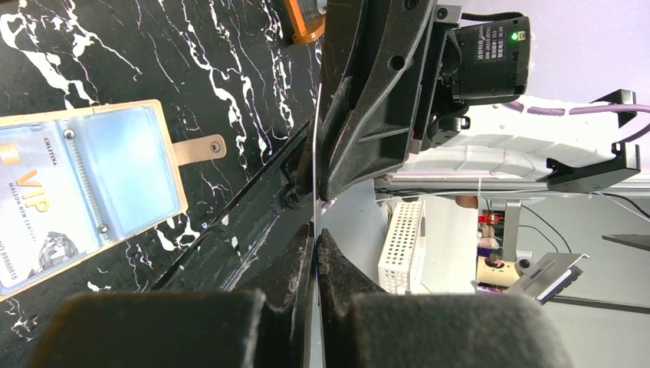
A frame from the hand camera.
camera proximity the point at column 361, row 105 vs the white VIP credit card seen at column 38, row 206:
The point at column 361, row 105.
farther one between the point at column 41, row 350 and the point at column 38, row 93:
The point at column 38, row 93.
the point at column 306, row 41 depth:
0.489 m.
